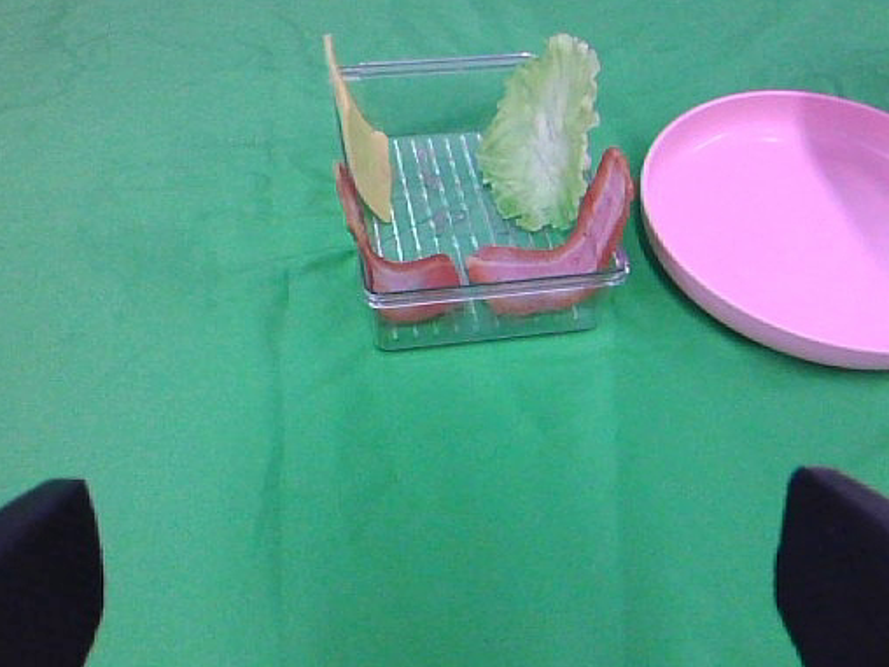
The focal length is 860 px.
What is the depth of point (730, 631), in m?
0.364
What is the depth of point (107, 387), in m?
0.426
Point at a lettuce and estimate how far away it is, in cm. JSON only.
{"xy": [532, 156], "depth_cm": 49.6}
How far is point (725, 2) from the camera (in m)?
0.684
